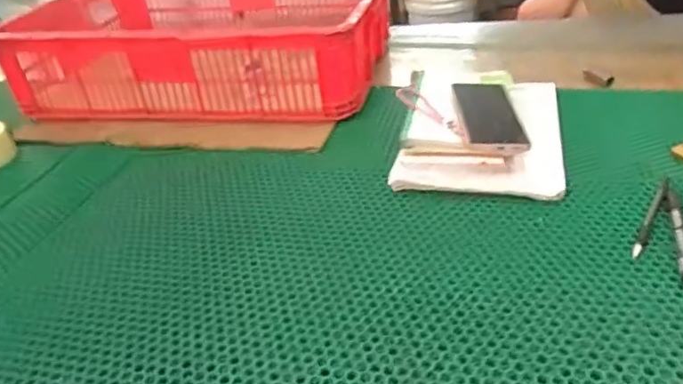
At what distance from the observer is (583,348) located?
1.484 ft

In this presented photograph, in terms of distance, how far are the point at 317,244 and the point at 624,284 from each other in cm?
31.7

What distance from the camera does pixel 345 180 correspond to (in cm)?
72.3

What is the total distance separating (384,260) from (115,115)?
556mm

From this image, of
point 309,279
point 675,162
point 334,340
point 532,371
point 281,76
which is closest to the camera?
point 532,371

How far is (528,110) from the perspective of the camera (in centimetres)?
79.0

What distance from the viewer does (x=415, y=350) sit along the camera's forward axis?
1.554 feet

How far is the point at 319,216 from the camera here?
663mm

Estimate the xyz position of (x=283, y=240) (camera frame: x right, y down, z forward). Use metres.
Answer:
(-0.065, 0.055, 0.630)

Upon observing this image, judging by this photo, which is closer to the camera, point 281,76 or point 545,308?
point 545,308

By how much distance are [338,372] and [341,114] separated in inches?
18.11

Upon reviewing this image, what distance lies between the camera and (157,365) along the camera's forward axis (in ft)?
1.638

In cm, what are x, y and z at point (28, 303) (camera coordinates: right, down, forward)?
(-31.9, 11.4, 58.4)

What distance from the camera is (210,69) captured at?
0.839 metres

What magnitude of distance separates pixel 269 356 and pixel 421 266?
0.177 m

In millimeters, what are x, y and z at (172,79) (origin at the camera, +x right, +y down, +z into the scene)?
(-258, -172, 862)

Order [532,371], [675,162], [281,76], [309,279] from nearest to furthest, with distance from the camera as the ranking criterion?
[532,371]
[309,279]
[675,162]
[281,76]

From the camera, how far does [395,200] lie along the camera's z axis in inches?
26.28

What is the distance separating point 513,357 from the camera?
45.4 cm

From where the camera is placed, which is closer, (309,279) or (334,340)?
(334,340)

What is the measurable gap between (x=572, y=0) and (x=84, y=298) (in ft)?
4.585

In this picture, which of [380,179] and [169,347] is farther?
[380,179]

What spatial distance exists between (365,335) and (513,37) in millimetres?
901
